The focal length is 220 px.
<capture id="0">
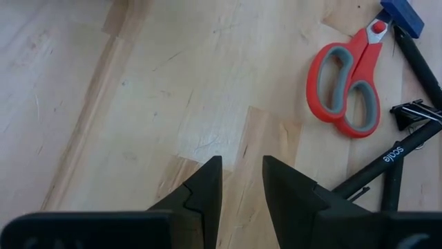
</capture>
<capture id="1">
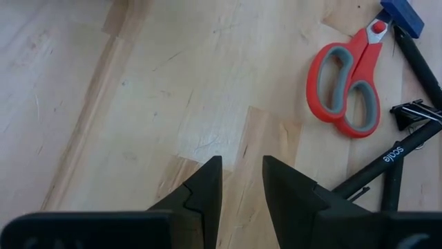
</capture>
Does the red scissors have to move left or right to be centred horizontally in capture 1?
left
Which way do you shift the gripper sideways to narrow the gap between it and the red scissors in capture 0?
right
